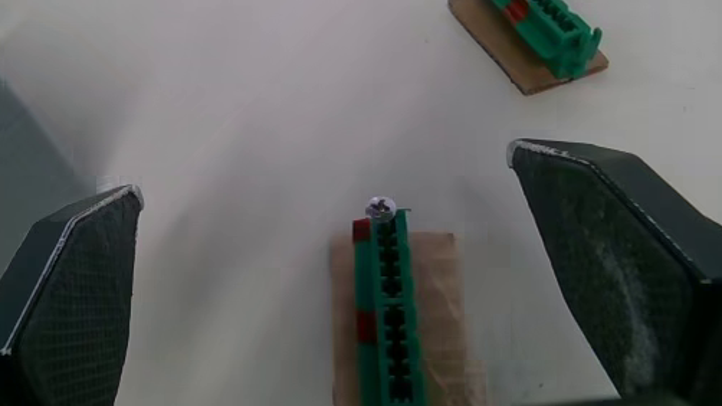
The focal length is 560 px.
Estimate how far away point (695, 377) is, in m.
0.06
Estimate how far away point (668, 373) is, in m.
0.06
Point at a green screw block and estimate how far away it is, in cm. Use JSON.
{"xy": [396, 311], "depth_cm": 11.4}
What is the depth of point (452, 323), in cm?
11.8
